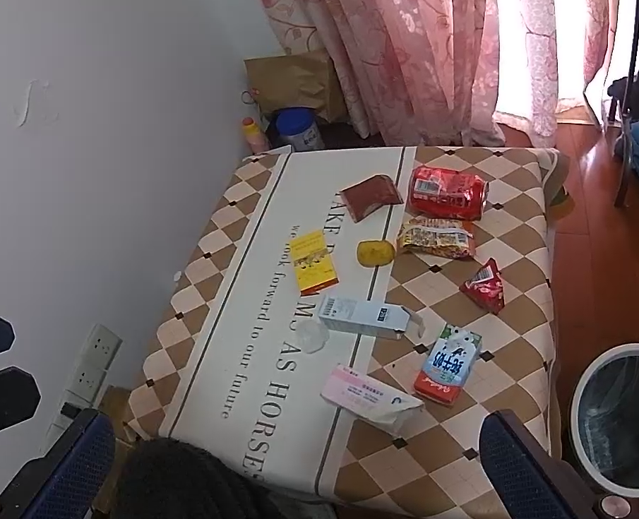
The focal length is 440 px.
Checking: how far is the milk carton at pixel (451,364) from my camera right now? A rough figure will do. Tell me briefly.
Answer:
48 cm, roughly.
Which one's further back, the spot at (70,42) or the bin at pixel (637,350)? Tell me briefly.
Answer:
The spot at (70,42) is the farther one.
How far from the camera would you say the spot at (197,87) is? A rough figure will do. Tell me briefly.
Answer:
Estimated at 116 cm.
How far is the spot at (15,5) from me, looking through this camera? A rough figure will do. Tell me briefly.
Answer:
Roughly 57 cm.
How far is it from the spot at (15,5) over to the milk carton at pixel (451,364)? A rough figure will do. Tell me briefly.
Answer:
Around 96 cm, point to point.
What's the range from the camera to the spot at (272,205)? A rough figure will do. Tell me briefly.
Answer:
The spot at (272,205) sits about 76 cm away.
